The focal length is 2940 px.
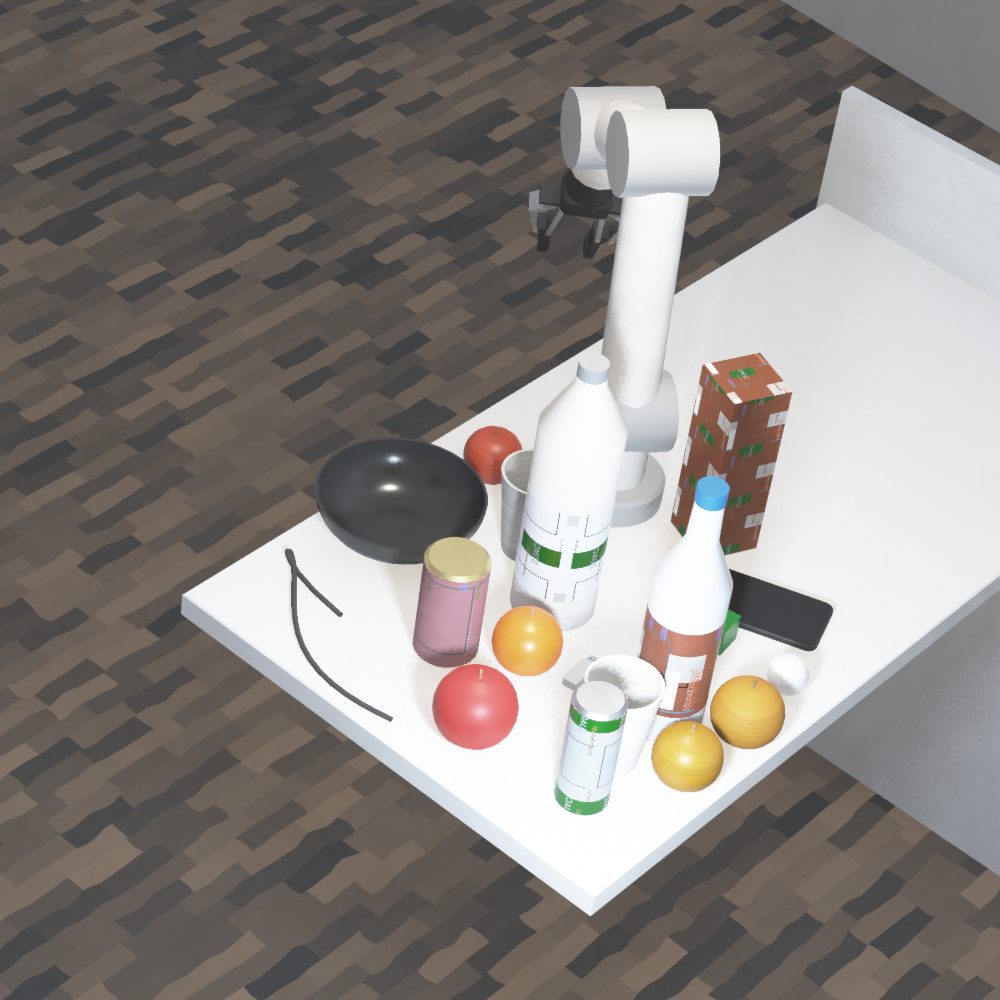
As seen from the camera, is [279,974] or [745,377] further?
[279,974]

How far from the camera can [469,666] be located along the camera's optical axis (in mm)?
2818

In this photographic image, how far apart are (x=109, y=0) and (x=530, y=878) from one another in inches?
86.94

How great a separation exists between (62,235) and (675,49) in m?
1.304

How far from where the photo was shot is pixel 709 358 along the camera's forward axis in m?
3.361

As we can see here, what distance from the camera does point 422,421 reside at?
178.75 inches

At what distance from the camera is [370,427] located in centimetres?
451.4

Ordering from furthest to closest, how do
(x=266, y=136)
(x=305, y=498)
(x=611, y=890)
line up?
(x=266, y=136)
(x=305, y=498)
(x=611, y=890)

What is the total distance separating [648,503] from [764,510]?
0.403ft

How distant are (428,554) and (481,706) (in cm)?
16.9

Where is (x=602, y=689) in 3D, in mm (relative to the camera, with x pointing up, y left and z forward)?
(-176, -95, 2725)

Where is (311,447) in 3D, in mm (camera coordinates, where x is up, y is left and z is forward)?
(80, 286, 4460)

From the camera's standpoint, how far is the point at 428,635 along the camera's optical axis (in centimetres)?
289.4

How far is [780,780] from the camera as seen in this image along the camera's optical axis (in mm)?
4033

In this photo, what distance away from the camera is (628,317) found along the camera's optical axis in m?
2.979

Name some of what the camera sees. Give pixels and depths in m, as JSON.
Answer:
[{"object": "plug", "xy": [578, 673], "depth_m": 2.920}]

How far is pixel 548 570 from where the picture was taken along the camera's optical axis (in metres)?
2.928

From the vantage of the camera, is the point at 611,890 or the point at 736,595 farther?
the point at 736,595
